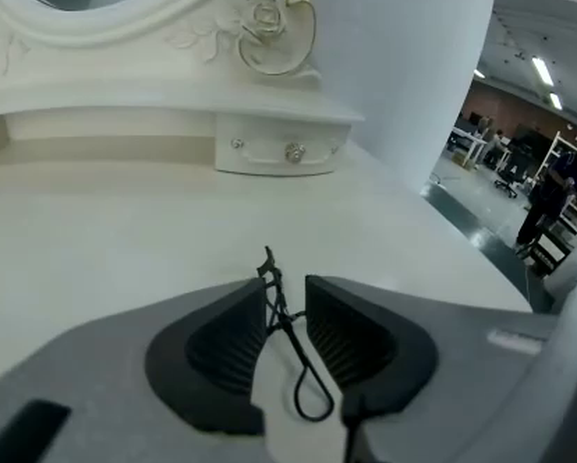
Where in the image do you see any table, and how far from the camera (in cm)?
column 105, row 230, 15.5 cm
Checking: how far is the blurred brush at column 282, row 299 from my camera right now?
no blurred brush visible
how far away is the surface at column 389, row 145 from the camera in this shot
around 50.4 cm
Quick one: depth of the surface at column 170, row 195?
around 20.6 cm
